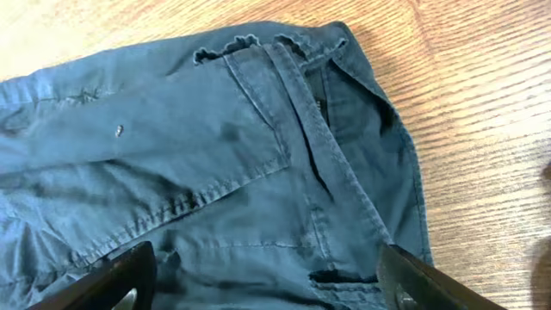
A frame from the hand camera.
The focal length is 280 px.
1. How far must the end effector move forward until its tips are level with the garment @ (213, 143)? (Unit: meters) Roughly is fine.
0.05
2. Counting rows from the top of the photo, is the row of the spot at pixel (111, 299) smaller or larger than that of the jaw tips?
larger
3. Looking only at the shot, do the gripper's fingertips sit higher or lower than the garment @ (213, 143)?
lower
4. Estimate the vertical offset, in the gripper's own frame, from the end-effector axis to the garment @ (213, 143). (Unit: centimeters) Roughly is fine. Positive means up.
2
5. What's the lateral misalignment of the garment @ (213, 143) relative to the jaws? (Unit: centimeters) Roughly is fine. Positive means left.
3
